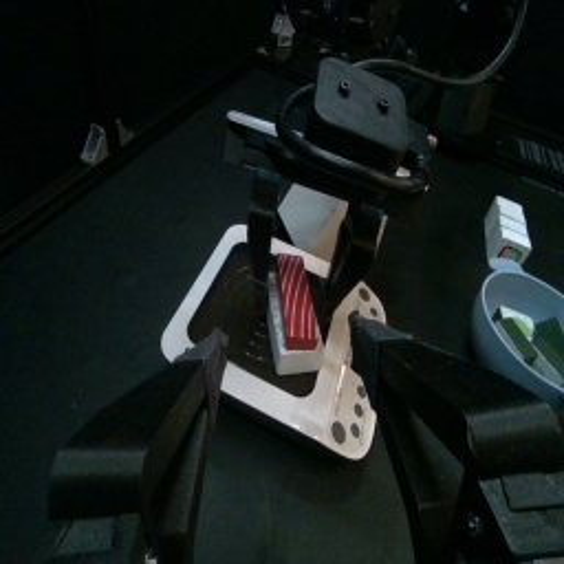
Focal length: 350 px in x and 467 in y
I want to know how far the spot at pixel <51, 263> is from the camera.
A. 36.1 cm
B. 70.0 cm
A. 36.1 cm
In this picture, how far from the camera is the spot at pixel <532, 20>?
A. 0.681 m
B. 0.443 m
A. 0.681 m
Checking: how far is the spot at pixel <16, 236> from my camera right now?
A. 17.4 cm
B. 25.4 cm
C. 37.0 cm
C. 37.0 cm
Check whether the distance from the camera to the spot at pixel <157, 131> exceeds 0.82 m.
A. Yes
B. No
B. No
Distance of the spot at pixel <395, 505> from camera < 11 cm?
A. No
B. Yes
A. No
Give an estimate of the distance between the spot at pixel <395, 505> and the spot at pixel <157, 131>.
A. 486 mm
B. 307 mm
A. 486 mm
